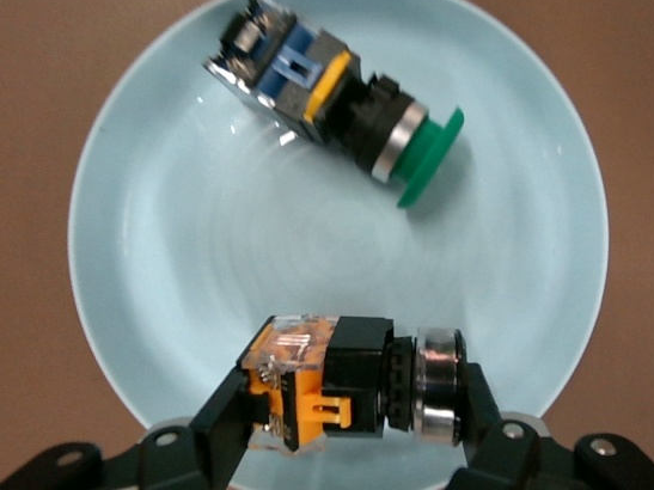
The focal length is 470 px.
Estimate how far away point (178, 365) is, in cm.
17.1
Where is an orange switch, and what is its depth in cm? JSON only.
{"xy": [347, 383], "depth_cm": 12.4}
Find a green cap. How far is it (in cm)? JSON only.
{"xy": [429, 159], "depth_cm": 14.1}
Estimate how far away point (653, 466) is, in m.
0.10
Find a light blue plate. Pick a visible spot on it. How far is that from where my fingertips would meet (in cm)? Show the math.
Where the fingertips would meet: pixel (357, 383), depth ≈ 16.4 cm
Light blue plate: pixel (156, 227), depth ≈ 17.1 cm
Ahead = object depth - fingertip depth = 17.1 - 16.4 = 0.7 cm
Right of the fingertips ≈ -7.5 cm
Down from the fingertips ≈ -5.5 cm
Total distance = √(ahead² + right² + down²) = √(0.7² + (-7.5)² + (-5.5)²) = 9.3 cm
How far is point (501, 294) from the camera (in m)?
0.17
